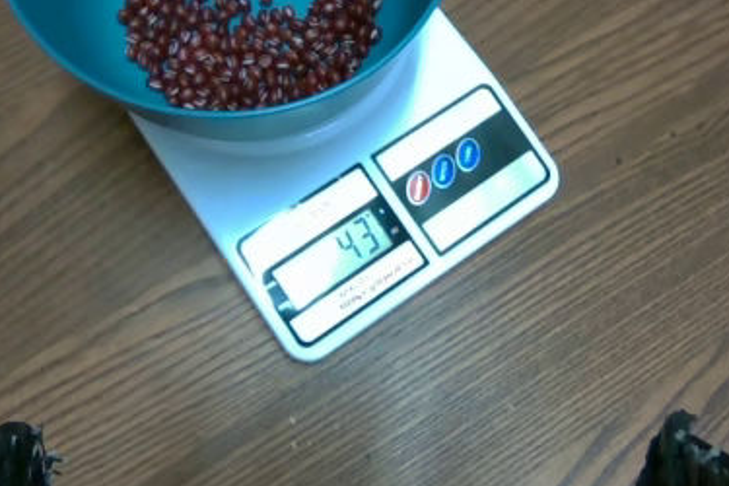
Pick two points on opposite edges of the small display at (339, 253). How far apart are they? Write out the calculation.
True size ≈ 5.2 cm
Edges: (285, 290), (382, 225)
Size in pixels = √((382 − 285)² + (290 − 225)²) = 117 px
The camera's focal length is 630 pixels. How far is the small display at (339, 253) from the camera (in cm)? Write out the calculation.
Distance from the camera = focal length × true size ÷ size in pixels = 630 × 5.2 ÷ 117 = 28.0 cm
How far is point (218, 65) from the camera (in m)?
0.27
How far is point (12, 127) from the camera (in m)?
0.31
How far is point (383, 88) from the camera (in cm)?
29.3
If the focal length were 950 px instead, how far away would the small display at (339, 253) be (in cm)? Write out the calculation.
Distance from the camera = focal length × true size ÷ size in pixels = 950 × 5.2 ÷ 117 = 42.2 cm
